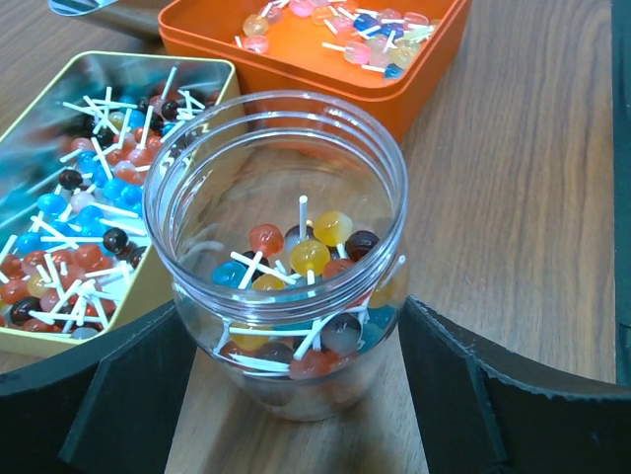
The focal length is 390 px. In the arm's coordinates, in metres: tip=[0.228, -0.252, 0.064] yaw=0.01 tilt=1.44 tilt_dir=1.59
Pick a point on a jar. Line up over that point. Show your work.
Jar: pixel (301, 346)
Where the gripper would land: (300, 303)
Gap right in the image ≈ 0.006 m
Gap up in the image ≈ -0.029 m
Image right, in the arm's axes = (cos(yaw), sin(yaw)) = (cos(0.01), sin(0.01)) = (1.000, 0.010)
Image up, in the arm's axes = (-sin(yaw), cos(yaw)) = (-0.010, 1.000)
Move = gap right * image right + gap up * image up = 0.006 * (1.000, 0.010) + (-0.029) * (-0.010, 1.000) = (0.006, -0.029) m
New position = tip + move = (0.228, -0.252) + (0.006, -0.029) = (0.234, -0.281) m
Distance to move = sqrt(0.006^2 + (-0.029)^2) = 0.030 m
Already lined up (within 0.02 m)? 0.030 >= 0.02, so no
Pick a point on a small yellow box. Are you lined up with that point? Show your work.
Small yellow box: pixel (34, 142)
Where the gripper would land: (300, 303)
Gap right in the image ≈ -0.178 m
Gap up in the image ≈ 0.128 m
Image right, in the arm's axes = (cos(yaw), sin(yaw)) = (cos(0.01), sin(0.01)) = (1.000, 0.010)
Image up, in the arm's axes = (-sin(yaw), cos(yaw)) = (-0.010, 1.000)
Move = gap right * image right + gap up * image up = -0.178 * (1.000, 0.010) + 0.128 * (-0.010, 1.000) = (-0.179, 0.126) m
New position = tip + move = (0.228, -0.252) + (-0.179, 0.126) = (0.049, -0.126) m
Distance to move = sqrt((-0.179)^2 + 0.126^2) = 0.219 m
Lined up (within 0.02 m)? 0.219 >= 0.02, so no
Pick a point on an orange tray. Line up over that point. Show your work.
Orange tray: pixel (299, 48)
Where the gripper would land: (300, 303)
Gap right in the image ≈ -0.012 m
Gap up in the image ≈ 0.263 m
Image right, in the arm's axes = (cos(yaw), sin(yaw)) = (cos(0.01), sin(0.01)) = (1.000, 0.010)
Image up, in the arm's axes = (-sin(yaw), cos(yaw)) = (-0.010, 1.000)
Move = gap right * image right + gap up * image up = -0.012 * (1.000, 0.010) + 0.263 * (-0.010, 1.000) = (-0.015, 0.263) m
New position = tip + move = (0.228, -0.252) + (-0.015, 0.263) = (0.213, 0.011) m
Distance to move = sqrt((-0.015)^2 + 0.263^2) = 0.263 m
Already lined up (within 0.02 m)? 0.263 >= 0.02, so no
